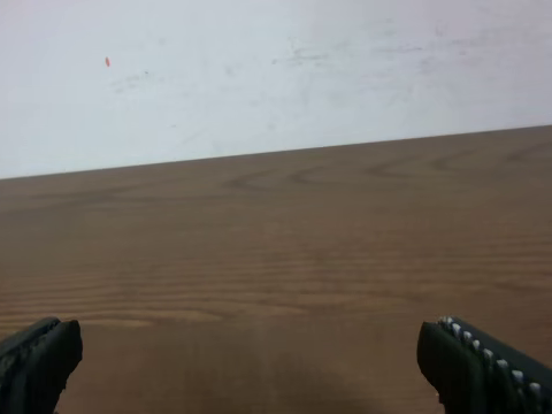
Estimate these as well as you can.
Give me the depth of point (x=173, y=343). approximately 300mm
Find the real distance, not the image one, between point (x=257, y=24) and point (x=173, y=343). approximately 439mm
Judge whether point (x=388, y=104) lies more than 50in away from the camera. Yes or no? no
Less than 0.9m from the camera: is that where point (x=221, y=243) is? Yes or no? yes
